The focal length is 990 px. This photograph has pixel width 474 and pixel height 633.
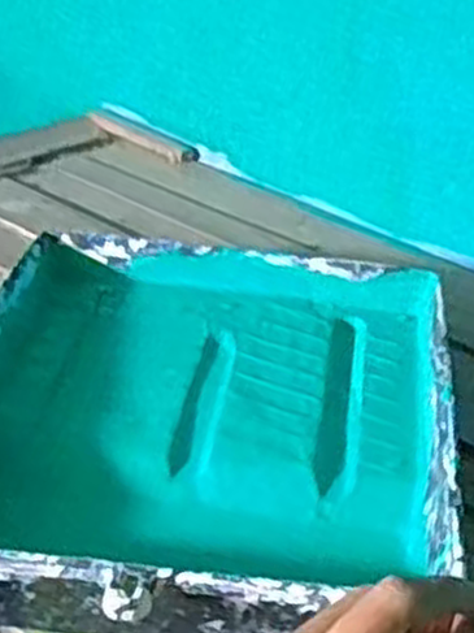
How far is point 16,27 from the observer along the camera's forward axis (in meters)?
1.254

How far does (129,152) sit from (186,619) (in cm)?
70.2

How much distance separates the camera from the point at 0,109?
1.290 meters

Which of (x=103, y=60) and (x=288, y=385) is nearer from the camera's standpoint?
(x=288, y=385)

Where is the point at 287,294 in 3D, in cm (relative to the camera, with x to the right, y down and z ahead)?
(3.6, -1.5, 70.4)

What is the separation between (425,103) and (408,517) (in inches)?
17.49

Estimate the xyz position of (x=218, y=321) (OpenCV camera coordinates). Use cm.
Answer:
(-1.2, 0.4, 68.4)

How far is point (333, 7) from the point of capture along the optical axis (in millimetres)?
914

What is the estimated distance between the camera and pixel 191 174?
104.0cm

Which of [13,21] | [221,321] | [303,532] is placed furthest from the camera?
[13,21]

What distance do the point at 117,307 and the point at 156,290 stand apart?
0.034 meters

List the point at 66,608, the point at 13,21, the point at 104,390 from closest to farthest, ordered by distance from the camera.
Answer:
the point at 66,608, the point at 104,390, the point at 13,21

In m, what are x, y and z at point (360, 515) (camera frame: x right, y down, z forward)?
(0.069, 0.111, 0.544)

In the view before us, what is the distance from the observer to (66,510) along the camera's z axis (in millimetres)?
530

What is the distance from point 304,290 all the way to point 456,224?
242 mm

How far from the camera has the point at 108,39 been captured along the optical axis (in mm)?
1149

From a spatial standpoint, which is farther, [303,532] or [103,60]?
[103,60]

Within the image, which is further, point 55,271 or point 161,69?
point 161,69

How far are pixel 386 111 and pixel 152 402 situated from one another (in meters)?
0.421

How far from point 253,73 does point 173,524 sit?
1.949ft

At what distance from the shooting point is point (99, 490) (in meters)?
0.545

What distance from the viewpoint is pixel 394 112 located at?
0.898 metres

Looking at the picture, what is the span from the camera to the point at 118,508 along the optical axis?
53.8cm
